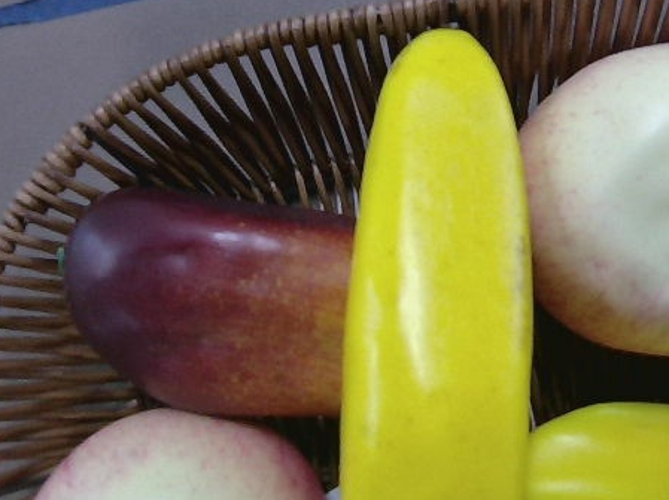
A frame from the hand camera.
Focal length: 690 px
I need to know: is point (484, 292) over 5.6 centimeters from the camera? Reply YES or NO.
YES.
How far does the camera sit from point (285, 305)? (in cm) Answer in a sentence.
Looking through the camera, point (285, 305) is about 17.1 centimeters away.
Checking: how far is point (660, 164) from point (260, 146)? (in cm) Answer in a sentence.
The straight-line distance between point (660, 164) and point (260, 146) is 12.0 centimeters.
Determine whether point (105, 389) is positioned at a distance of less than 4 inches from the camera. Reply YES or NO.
NO.
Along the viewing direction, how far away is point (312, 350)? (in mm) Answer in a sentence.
Seen from the camera, point (312, 350) lies at a depth of 172 millimeters.
